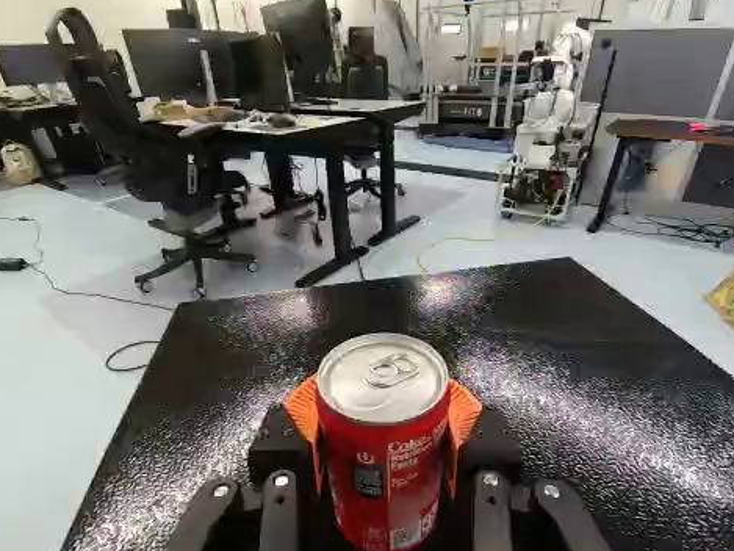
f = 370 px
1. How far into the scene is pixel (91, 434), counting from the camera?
123cm
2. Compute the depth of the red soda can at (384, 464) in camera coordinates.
14cm
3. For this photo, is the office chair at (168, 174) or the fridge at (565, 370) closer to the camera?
The fridge
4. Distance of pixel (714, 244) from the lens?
237cm
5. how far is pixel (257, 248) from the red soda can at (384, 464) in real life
257cm
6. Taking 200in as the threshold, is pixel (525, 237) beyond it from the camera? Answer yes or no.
No
